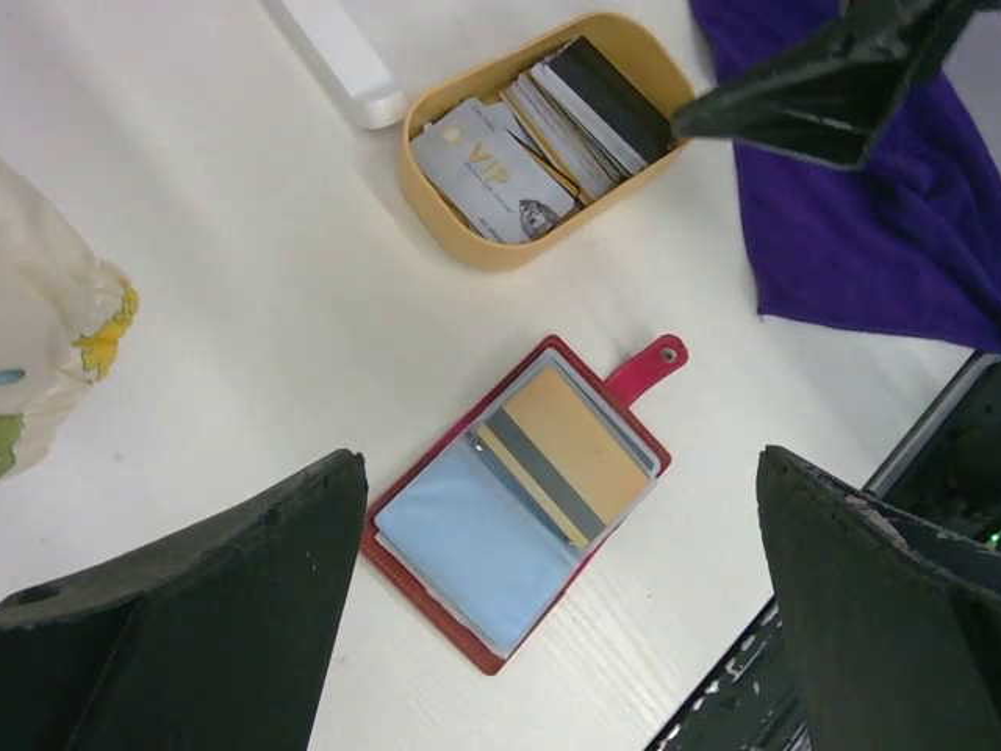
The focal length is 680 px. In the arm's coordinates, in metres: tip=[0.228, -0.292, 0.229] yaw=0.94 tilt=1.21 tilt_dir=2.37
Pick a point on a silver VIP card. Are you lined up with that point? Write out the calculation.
Silver VIP card: at (490, 179)
Where the gripper would land, going straight down: (426, 532)
Offset right in the image: about 0.022 m
Offset up in the image: about 0.191 m
Image right, in the arm's axes = (cos(yaw), sin(yaw)) = (cos(0.94), sin(0.94)) = (0.590, 0.808)
Image up, in the arm's axes = (-sin(yaw), cos(yaw)) = (-0.808, 0.590)
Move = offset right * image right + offset up * image up = 0.022 * (0.590, 0.808) + 0.191 * (-0.808, 0.590) = (-0.141, 0.130) m
Target = tip + move = (0.228, -0.292) + (-0.141, 0.130) = (0.087, -0.162) m
Distance to move = sqrt((-0.141)^2 + 0.130^2) = 0.192 m
Lined up (within 0.02 m)? 0.192 >= 0.02, so no
